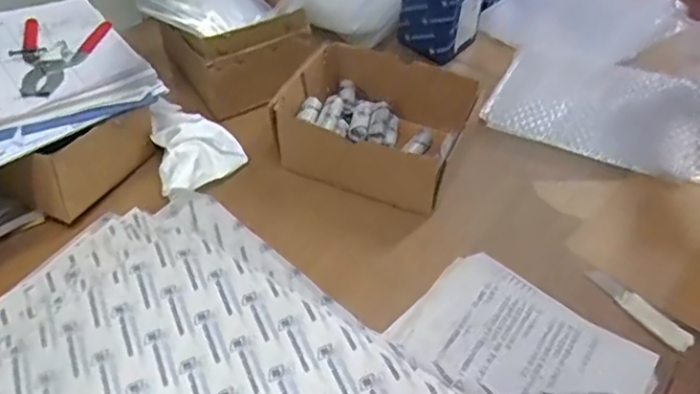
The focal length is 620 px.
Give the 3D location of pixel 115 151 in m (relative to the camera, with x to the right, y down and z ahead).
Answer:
(-0.257, -0.050, 0.675)

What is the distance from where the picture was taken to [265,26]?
766 mm

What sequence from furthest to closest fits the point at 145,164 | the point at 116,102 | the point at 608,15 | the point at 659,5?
the point at 608,15 > the point at 659,5 > the point at 145,164 > the point at 116,102

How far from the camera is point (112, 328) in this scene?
21.91 inches

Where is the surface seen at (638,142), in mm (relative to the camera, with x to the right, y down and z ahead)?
(371, -71, 792)

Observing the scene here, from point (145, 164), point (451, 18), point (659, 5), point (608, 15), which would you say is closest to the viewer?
point (145, 164)

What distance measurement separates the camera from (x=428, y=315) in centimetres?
60.1

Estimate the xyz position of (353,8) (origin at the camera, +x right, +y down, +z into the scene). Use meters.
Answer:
(0.005, -0.278, 0.908)

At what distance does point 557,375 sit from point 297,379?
0.768ft

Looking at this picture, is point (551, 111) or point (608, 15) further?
point (608, 15)

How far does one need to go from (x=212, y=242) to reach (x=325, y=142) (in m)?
0.162

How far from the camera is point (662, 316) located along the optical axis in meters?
0.583

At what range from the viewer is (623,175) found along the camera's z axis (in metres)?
0.707

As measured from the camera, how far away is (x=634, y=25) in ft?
3.491

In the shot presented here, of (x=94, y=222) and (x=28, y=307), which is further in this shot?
(x=94, y=222)

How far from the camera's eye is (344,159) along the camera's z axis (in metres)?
0.678

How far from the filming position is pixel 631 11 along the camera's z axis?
1037mm

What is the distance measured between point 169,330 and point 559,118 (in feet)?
1.763

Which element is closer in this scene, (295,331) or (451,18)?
(295,331)

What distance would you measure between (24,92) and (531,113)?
0.589 metres

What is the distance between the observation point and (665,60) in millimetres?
1008

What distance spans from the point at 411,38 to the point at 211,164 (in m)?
0.370

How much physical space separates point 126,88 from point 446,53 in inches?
17.84
